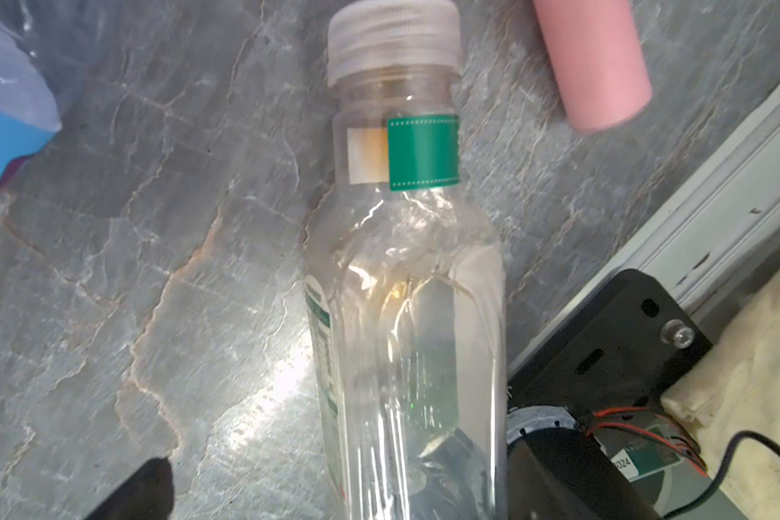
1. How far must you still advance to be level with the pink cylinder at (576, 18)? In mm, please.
77 mm
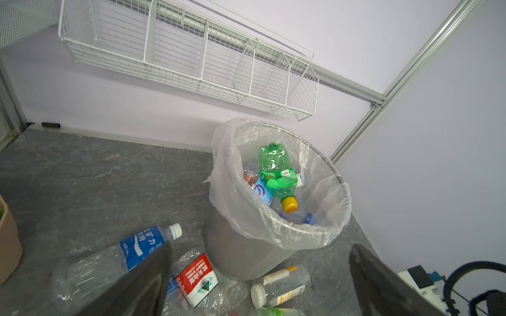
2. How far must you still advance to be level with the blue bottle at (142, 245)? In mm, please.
184 mm
